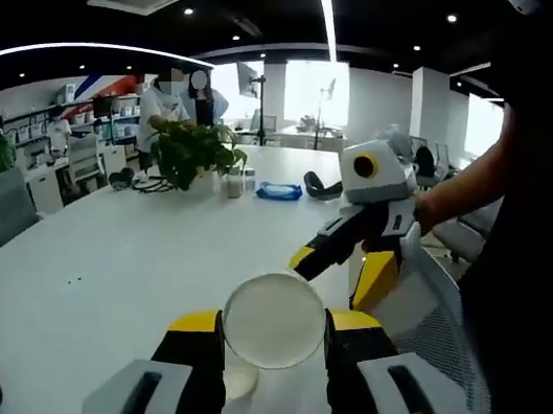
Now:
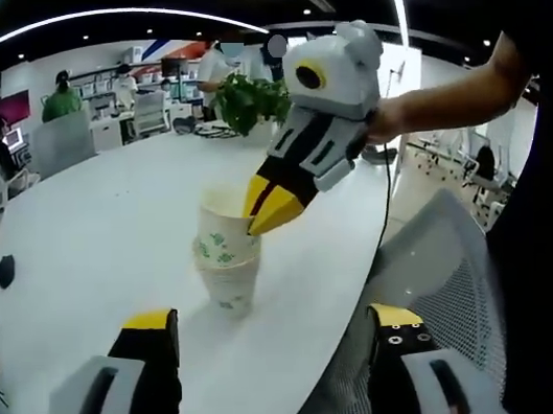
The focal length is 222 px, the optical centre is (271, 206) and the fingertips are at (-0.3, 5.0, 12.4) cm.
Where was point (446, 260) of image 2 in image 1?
[423, 307]
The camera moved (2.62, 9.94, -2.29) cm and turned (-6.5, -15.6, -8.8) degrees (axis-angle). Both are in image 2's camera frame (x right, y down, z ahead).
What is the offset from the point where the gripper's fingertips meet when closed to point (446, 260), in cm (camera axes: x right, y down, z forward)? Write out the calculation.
Match in image 1: (423, 307)
Lens distortion: too large to triangulate
Depth by eye ≈ 22.6 cm
Right of the camera ≈ 24.1 cm
Down from the camera ≈ 7.5 cm
Offset = (right, down, depth) − fingertips = (24.1, 7.5, 22.6) − (-0.3, 5.0, 12.4) = (24.4, 2.5, 10.2) cm
If I closed now, would that point be between the fingertips? no
